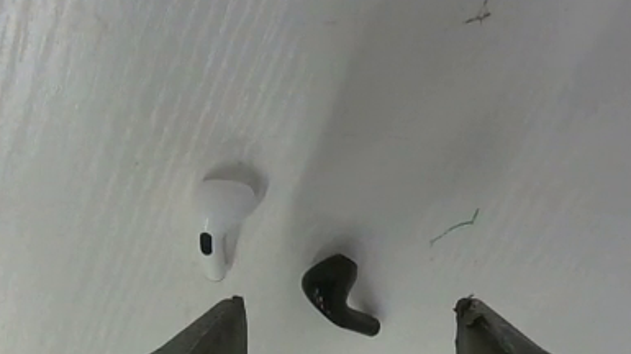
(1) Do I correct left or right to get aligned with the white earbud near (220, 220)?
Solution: I'm going with left.
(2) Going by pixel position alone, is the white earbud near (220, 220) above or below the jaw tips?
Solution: The white earbud near (220, 220) appears above the jaw tips in the camera image.
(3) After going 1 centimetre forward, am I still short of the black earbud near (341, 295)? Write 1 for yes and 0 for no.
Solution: 1
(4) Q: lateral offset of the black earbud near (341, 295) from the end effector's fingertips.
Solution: 0.3 centimetres to the left to line up with the black earbud near (341, 295).
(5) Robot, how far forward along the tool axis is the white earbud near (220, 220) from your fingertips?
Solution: Close to 2.6 centimetres.
